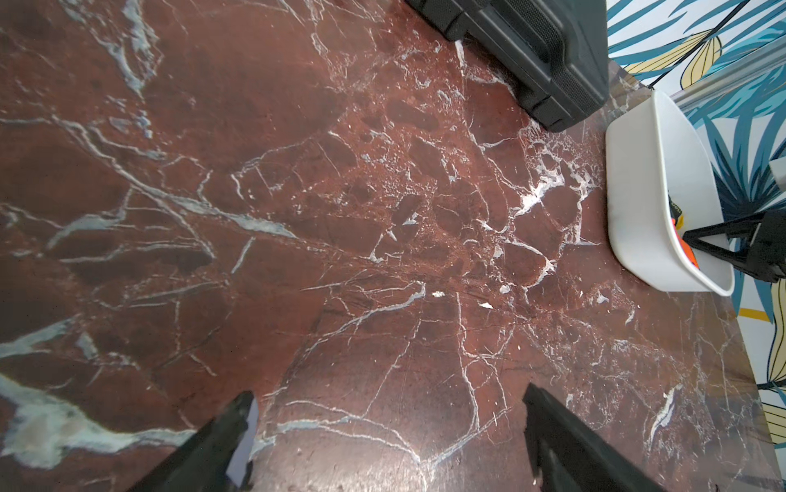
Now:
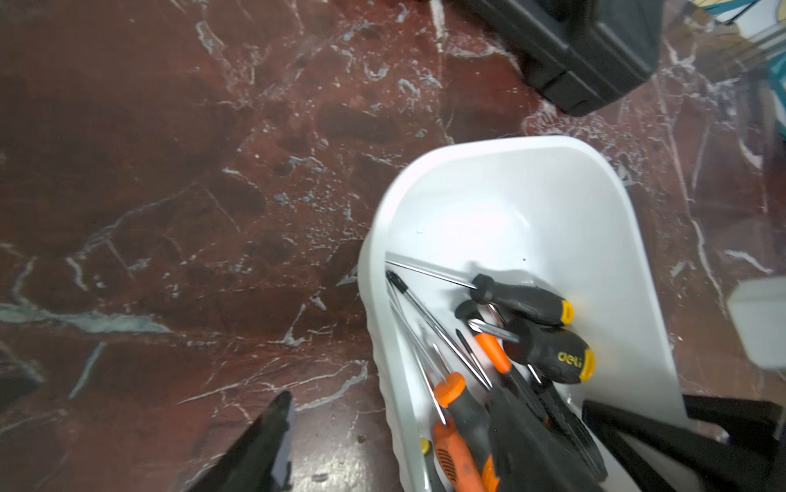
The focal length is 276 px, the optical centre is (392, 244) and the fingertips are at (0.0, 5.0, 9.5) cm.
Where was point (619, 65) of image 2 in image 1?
[584, 94]
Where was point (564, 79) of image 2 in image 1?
[547, 102]
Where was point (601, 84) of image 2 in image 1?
[573, 107]
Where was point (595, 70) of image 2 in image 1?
[569, 96]
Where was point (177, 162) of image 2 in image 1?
[300, 122]
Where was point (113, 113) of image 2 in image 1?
[260, 83]
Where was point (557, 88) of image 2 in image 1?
[542, 109]
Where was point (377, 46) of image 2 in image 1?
[423, 66]
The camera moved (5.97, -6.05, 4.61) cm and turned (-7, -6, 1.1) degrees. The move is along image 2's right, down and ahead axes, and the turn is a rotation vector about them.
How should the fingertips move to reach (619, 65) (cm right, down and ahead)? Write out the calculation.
Match in image 1: (584, 94)
Lens distortion: small, but non-square pixels can throw off triangulation
Depth ≈ 19.3 cm
Right of the camera ≈ 15.9 cm
Down from the camera ≈ -11.7 cm
Offset = (right, down, depth) - fingertips = (15.9, -11.7, 19.3) - (0.0, 5.0, 9.5) = (15.9, -16.7, 9.8) cm
Is that point where the fingertips would close? no
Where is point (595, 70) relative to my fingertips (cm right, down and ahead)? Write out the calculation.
Match in image 1: (569, 96)
Lens distortion: small, but non-square pixels can throw off triangulation
Depth ≈ 19.9 cm
Right of the camera ≈ 14.7 cm
Down from the camera ≈ -11.8 cm
Offset = (right, down, depth) - fingertips = (14.7, -11.8, 19.9) - (0.0, 5.0, 9.5) = (14.7, -16.8, 10.4) cm
Is that point where the fingertips would close? no
